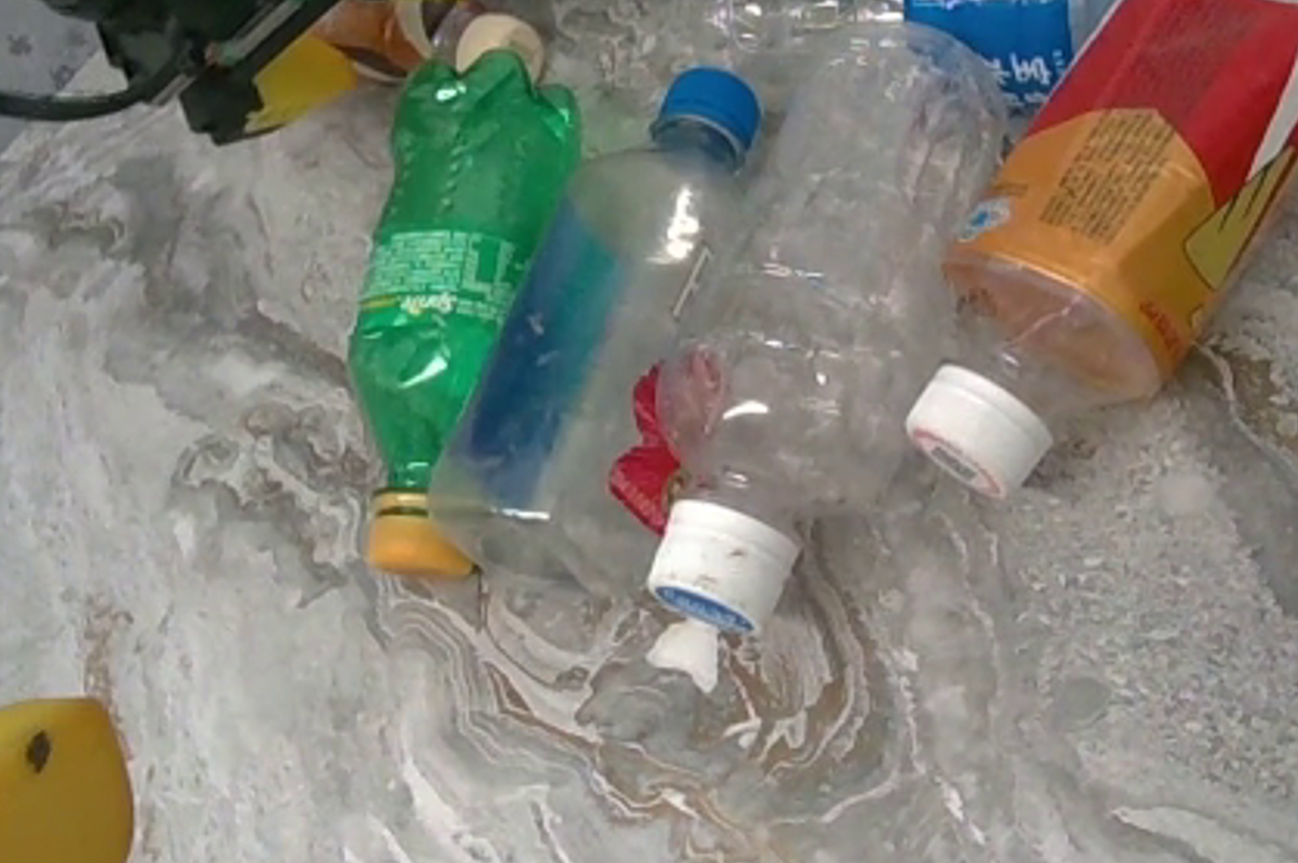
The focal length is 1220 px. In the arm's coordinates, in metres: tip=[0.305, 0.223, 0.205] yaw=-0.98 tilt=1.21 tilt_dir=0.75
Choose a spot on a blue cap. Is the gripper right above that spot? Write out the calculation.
Blue cap: at (709, 94)
Where the gripper would land: below the image
Gap right in the image ≈ -0.054 m
Gap up in the image ≈ 0.258 m
Image right, in the arm's axes = (cos(yaw), sin(yaw)) = (cos(-0.98), sin(-0.98)) = (0.557, -0.830)
Image up, in the arm's axes = (-sin(yaw), cos(yaw)) = (0.830, 0.557)
Move = gap right × image right + gap up × image up = -0.054 × (0.557, -0.830) + 0.258 × (0.830, 0.557) = (0.184, 0.189) m
New position = tip + move = (0.305, 0.223) + (0.184, 0.189) = (0.489, 0.412) m
Length of the move = √(0.184² + 0.189²) = 0.264 m
Lined up (within 0.02 m)? 0.264 ≥ 0.02, so no
